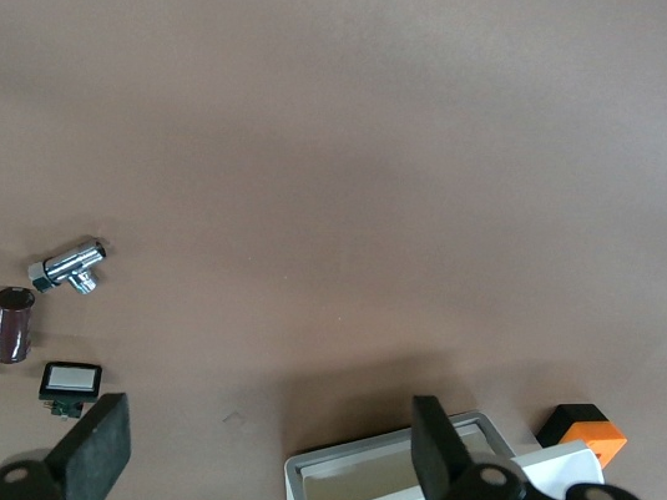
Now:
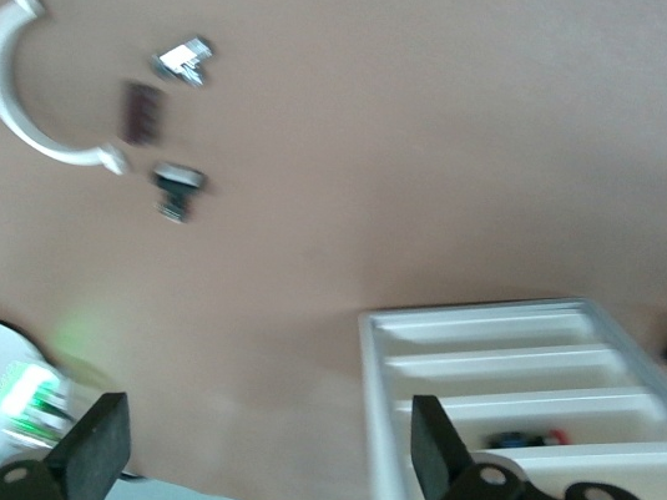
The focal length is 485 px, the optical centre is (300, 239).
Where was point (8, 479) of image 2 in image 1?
on the gripper
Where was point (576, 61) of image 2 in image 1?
[487, 237]
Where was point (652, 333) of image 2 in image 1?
[531, 425]
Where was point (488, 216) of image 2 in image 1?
[403, 364]
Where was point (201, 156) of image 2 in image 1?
[96, 351]
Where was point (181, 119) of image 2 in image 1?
[68, 318]
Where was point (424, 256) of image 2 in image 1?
[343, 403]
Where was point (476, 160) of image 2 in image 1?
[395, 322]
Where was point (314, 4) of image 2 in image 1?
[231, 200]
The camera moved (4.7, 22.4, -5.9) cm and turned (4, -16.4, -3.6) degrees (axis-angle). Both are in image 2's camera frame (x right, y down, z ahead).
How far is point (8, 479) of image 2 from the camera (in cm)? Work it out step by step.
Same point in image 1: it moves with the camera, so can't triangulate
Depth ≈ 10.3 cm
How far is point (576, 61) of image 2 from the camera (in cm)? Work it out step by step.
Same point in image 1: (487, 237)
Lens distortion: small
With the camera's turn undone = (487, 237) rotated by (-4, 16.4, 3.6) degrees = (671, 293)
Parallax in y = 293 − 61 = 232 px
Pixels from centre = 293 − 239 = 54 px
Depth = (focal length × move down − pixels from centre × move ahead) / parallax = (485 × 22.4 − 54 × (-5.9)) / 232 = (10864 − (-318.6)) / 232 = 11182.6 / 232 = 48.2 cm
